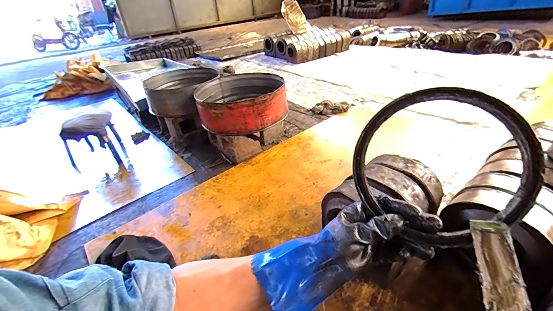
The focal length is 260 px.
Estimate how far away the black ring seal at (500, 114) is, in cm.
33.0
